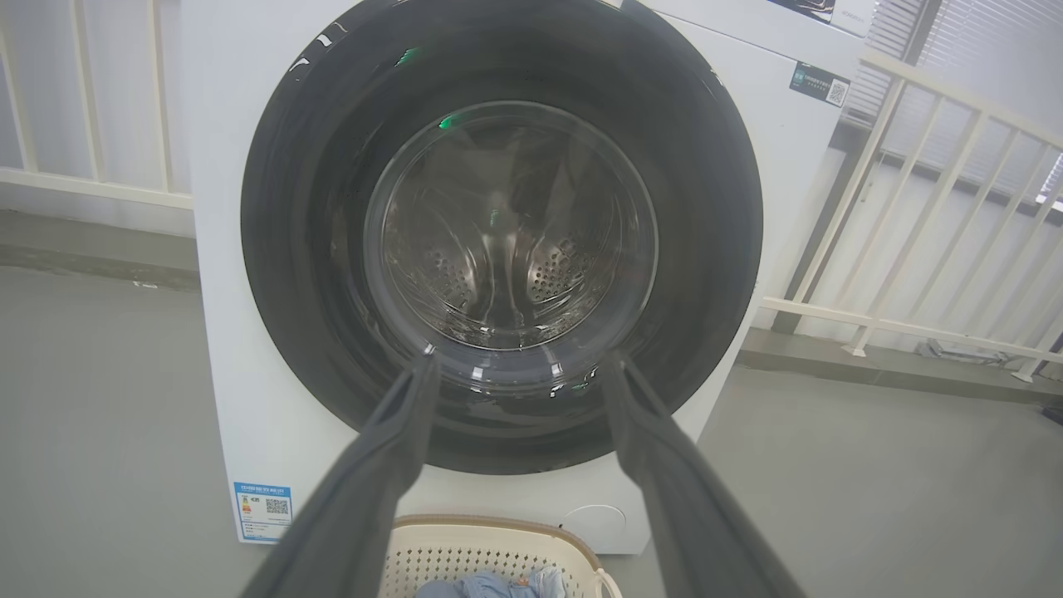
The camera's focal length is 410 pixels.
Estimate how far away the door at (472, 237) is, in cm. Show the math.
True size ≈ 47.8 cm
Edges: (242, 237), (761, 237)
Size in the image = 761 - 242 = 519 px
Distance = focal length · true size / size in the image = 410 · 47.8 / 519 = 37.8 cm
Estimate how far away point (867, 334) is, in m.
1.632
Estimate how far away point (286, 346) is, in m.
0.396
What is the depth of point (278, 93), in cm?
31.4
